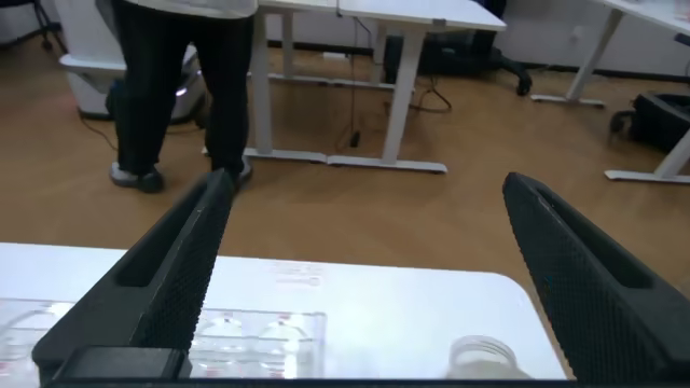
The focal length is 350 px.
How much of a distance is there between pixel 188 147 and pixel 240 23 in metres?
0.822

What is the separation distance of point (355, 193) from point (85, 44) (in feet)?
4.839

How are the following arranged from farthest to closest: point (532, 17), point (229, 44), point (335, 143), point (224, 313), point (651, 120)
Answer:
point (532, 17), point (651, 120), point (335, 143), point (229, 44), point (224, 313)

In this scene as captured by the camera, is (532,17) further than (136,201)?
Yes

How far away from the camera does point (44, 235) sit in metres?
1.222

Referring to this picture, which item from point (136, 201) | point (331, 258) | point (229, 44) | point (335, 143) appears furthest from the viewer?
point (335, 143)

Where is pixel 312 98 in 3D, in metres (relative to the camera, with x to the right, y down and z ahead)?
(-0.192, -0.634, 2.234)

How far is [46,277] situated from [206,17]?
93.4 cm

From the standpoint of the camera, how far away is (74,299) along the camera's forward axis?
0.296 metres

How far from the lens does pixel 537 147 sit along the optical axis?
2.008 meters

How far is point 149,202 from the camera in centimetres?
139.5

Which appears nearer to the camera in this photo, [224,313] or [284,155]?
[224,313]

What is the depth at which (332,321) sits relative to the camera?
11.80 inches

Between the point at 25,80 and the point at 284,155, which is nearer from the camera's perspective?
the point at 284,155

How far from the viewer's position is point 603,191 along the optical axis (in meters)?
1.733

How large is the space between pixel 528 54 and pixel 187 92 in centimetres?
280.9

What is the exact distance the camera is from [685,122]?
6.301 feet

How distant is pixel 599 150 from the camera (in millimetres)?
2052

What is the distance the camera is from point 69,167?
1.517m

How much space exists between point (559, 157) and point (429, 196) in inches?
36.27

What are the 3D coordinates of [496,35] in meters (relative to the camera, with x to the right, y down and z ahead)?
(1.298, -1.371, 2.921)

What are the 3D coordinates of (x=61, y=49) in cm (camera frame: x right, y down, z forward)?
(-203.7, -108.3, 251.6)

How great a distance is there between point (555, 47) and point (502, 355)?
3576 millimetres
